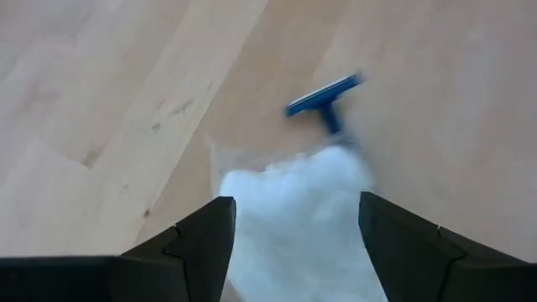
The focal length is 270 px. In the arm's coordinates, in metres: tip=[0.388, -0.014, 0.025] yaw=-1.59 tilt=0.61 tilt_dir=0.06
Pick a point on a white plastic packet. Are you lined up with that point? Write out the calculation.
White plastic packet: at (303, 209)
Where the gripper would land, going straight down: (294, 204)
Gap right in the image ≈ 0.004 m
Gap up in the image ≈ -0.002 m
Image right, in the arm's axes = (cos(yaw), sin(yaw)) = (cos(-1.59), sin(-1.59)) = (-0.019, -1.000)
Image up, in the arm's axes = (-sin(yaw), cos(yaw)) = (1.000, -0.019)
Move = gap right × image right + gap up × image up = 0.004 × (-0.019, -1.000) + (-0.002) × (1.000, -0.019) = (-0.002, -0.004) m
Goal = tip + move = (0.388, -0.014) + (-0.002, -0.004) = (0.386, -0.018) m
Distance to move = √((-0.002)² + (-0.004)²) = 0.004 m
Lined up (within 0.02 m)? 0.004 < 0.02, so yes
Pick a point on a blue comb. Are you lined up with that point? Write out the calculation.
Blue comb: at (323, 96)
Where the gripper would land, going straight down: (294, 204)
Gap right in the image ≈ 0.016 m
Gap up in the image ≈ 0.055 m
Image right, in the arm's axes = (cos(yaw), sin(yaw)) = (cos(-1.59), sin(-1.59)) = (-0.019, -1.000)
Image up, in the arm's axes = (-sin(yaw), cos(yaw)) = (1.000, -0.019)
Move = gap right × image right + gap up × image up = 0.016 × (-0.019, -1.000) + 0.055 × (1.000, -0.019) = (0.055, -0.017) m
Goal = tip + move = (0.388, -0.014) + (0.055, -0.017) = (0.443, -0.031) m
Distance to move = √(0.055² + (-0.017)²) = 0.058 m
Lined up (within 0.02 m)? 0.058 ≥ 0.02, so no
